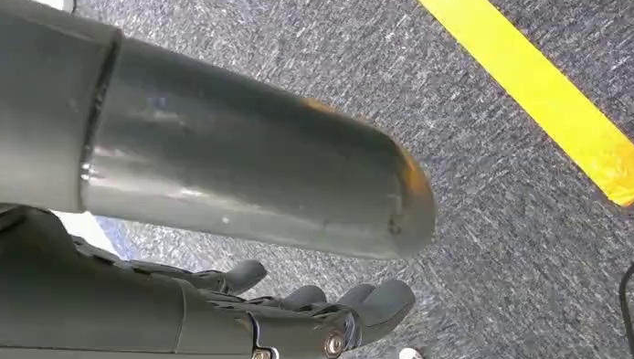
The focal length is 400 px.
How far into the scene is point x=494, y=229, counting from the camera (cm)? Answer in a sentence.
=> The distance from the camera to point x=494, y=229 is 60.9 cm.
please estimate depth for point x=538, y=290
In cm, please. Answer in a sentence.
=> The distance from the camera to point x=538, y=290 is 59.7 cm.
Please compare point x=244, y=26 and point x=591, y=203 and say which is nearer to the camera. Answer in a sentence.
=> Between point x=244, y=26 and point x=591, y=203, the one closer to the camera is point x=591, y=203.
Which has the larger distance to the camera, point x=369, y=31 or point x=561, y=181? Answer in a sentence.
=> Comparing how far point x=369, y=31 and point x=561, y=181 are from the camera, the farther is point x=369, y=31.
